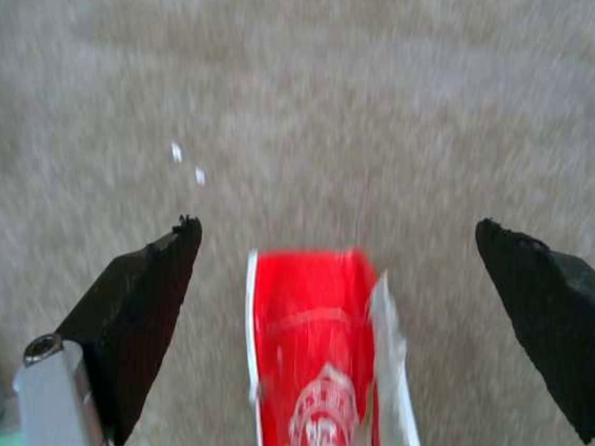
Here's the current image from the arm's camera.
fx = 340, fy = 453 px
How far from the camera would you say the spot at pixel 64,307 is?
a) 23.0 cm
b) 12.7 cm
a) 23.0 cm
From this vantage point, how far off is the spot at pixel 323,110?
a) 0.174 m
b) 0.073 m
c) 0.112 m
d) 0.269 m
d) 0.269 m
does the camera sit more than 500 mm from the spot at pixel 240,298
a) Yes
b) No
b) No
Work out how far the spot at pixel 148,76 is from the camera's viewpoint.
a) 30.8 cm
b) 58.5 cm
a) 30.8 cm
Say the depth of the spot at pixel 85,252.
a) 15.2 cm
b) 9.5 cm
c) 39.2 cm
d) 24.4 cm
d) 24.4 cm
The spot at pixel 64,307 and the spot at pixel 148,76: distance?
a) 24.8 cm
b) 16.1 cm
b) 16.1 cm
